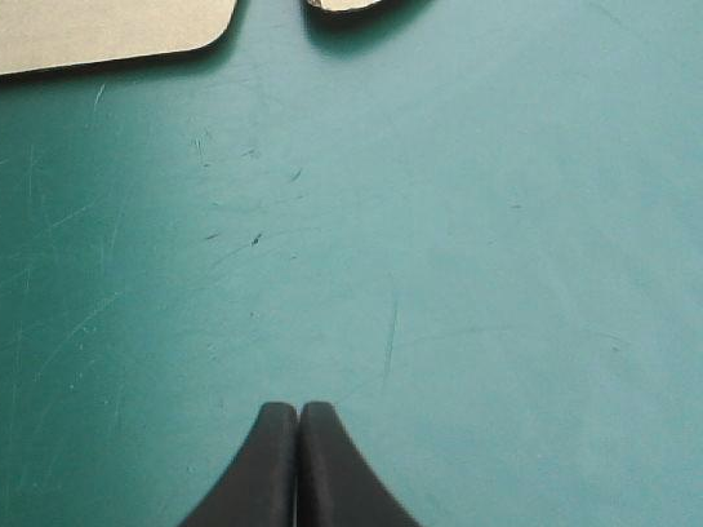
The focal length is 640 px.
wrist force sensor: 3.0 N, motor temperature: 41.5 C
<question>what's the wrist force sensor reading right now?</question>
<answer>the wrist force sensor reads 3.0 N.</answer>
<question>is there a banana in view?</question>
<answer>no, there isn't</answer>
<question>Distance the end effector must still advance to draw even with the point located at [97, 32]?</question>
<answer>21.3 centimetres</answer>
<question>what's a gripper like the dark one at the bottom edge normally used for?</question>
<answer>grabbing and holding things</answer>
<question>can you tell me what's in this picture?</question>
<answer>a scratched green surface with two tan, flat-looking pieces partly in view at the top and the dark tips of a gripper at the bottom.</answer>
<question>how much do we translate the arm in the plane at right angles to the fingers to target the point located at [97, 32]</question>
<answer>Left by 9.0 centimetres, then up by 7.5 centimetres</answer>
